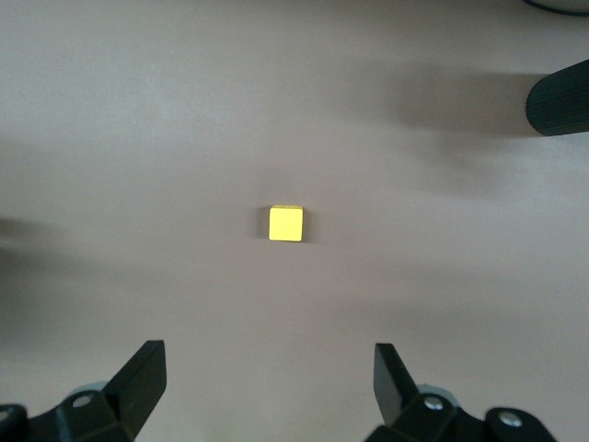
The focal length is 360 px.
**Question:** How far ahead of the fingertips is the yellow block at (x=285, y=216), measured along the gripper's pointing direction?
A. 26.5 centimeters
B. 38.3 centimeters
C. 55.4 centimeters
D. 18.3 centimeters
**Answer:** B. 38.3 centimeters

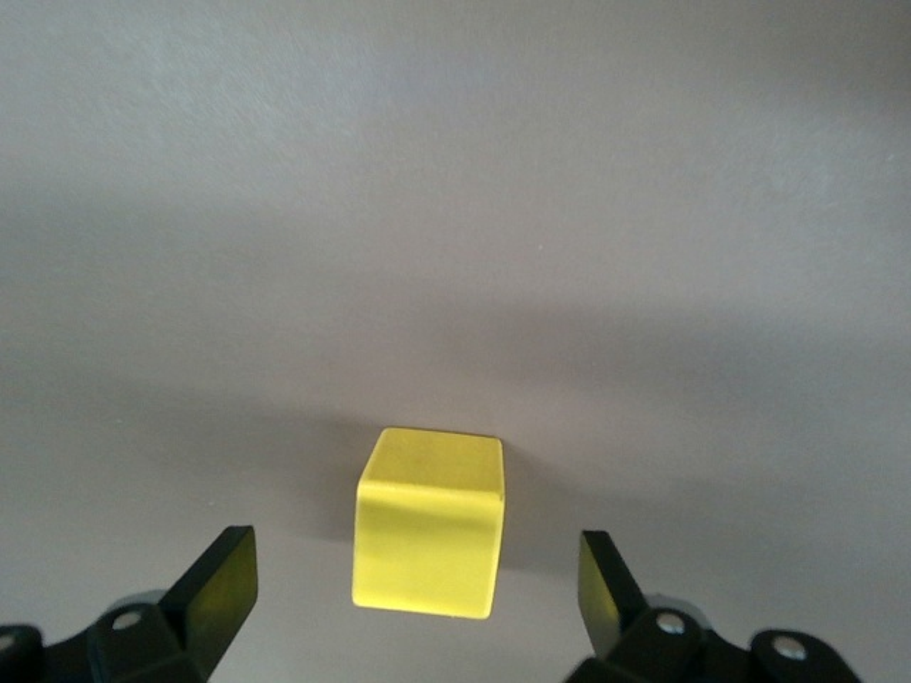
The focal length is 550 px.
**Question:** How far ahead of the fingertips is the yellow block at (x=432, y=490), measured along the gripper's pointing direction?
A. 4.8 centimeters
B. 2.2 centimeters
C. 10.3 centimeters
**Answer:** B. 2.2 centimeters

